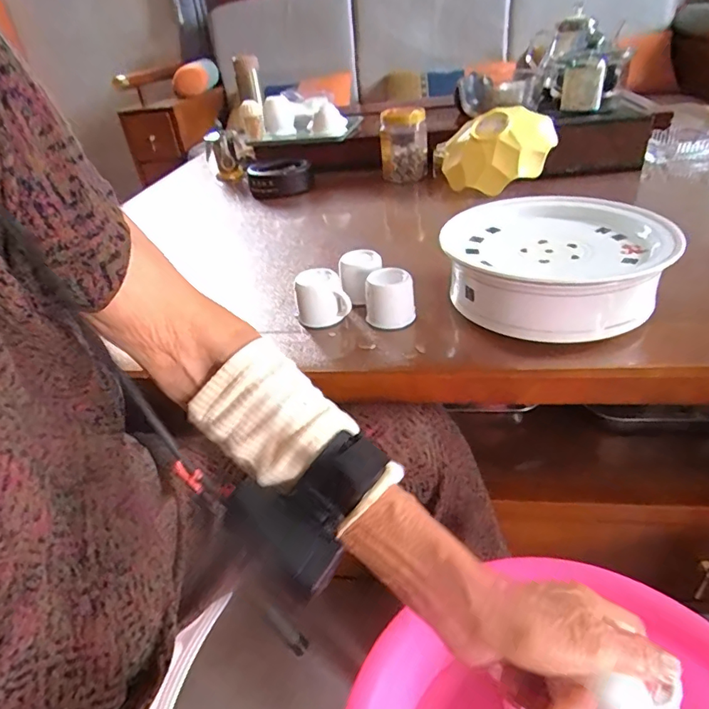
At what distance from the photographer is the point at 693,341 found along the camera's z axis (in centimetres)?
49.7

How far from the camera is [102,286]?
0.817ft

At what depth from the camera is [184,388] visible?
31.3 centimetres

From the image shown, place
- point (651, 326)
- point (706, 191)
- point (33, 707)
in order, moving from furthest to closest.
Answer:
point (706, 191)
point (651, 326)
point (33, 707)

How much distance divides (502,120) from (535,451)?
582mm

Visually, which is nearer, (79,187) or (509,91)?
(79,187)

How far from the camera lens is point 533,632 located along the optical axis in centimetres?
25.3

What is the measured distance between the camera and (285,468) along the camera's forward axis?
295mm

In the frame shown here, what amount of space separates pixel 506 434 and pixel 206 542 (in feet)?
1.41

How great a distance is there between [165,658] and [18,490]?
0.557 ft

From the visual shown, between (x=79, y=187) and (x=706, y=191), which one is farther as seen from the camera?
(x=706, y=191)

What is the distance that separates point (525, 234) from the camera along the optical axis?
56.8 centimetres

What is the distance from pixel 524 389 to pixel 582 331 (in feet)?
0.25

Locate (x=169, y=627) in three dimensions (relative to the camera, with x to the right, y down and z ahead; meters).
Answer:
(-0.134, 0.198, 0.358)

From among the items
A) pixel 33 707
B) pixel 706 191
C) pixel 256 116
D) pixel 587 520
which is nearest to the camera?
pixel 33 707

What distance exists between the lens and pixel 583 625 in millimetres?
260

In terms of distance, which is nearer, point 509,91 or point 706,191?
point 706,191

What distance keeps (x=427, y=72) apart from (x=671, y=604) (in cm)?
221.2

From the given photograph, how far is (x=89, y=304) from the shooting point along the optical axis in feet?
0.83

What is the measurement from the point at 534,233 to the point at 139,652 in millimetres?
544

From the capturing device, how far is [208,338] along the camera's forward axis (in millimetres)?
297

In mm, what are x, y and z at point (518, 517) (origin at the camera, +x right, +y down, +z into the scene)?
(197, 195, 591)

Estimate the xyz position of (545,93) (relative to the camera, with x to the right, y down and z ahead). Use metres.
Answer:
(0.450, -0.614, 1.160)
